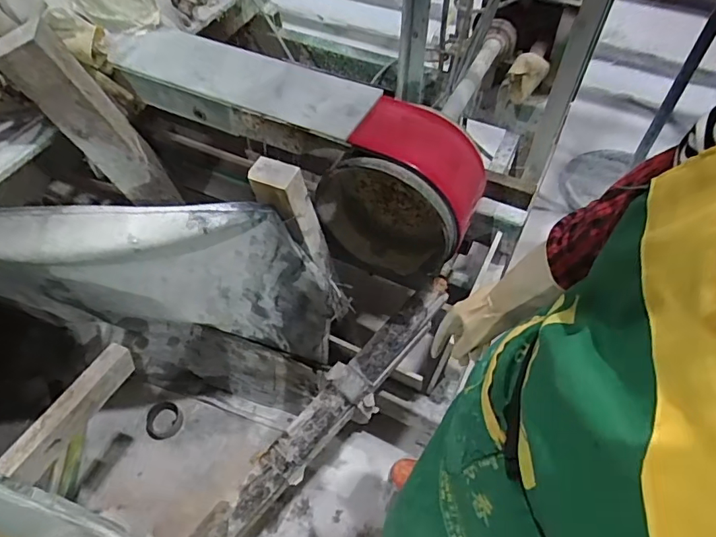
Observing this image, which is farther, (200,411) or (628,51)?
(628,51)

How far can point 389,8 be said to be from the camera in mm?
2521

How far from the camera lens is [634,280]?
28.4 centimetres

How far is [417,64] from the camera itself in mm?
1263

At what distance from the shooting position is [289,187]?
2.558 feet

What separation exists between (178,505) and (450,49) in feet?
4.324

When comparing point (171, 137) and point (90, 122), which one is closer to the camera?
point (90, 122)

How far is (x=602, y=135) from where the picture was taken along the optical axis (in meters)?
1.841

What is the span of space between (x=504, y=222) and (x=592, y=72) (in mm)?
1279

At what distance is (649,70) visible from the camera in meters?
1.995

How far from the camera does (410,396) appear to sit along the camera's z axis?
1.141 metres

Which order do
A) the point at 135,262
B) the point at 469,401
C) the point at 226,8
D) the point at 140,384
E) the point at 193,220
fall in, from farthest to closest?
the point at 140,384 → the point at 226,8 → the point at 135,262 → the point at 193,220 → the point at 469,401

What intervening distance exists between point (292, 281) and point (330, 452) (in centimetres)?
54.0

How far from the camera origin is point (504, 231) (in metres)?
1.069

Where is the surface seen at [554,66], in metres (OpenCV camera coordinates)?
(0.464, -0.476, 1.181)

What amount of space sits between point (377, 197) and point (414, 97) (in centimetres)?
53.0

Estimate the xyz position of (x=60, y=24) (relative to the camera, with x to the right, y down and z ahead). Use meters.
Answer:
(-0.502, -0.411, 0.843)

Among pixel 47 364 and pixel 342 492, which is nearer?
pixel 342 492

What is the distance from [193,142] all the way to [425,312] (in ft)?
2.345

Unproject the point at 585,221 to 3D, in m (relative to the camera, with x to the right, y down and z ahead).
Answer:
(0.218, -0.045, 0.479)

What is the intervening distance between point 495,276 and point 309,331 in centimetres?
44.2

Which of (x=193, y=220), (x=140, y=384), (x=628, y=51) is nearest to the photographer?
(x=193, y=220)

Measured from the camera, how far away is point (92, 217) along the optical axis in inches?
33.13
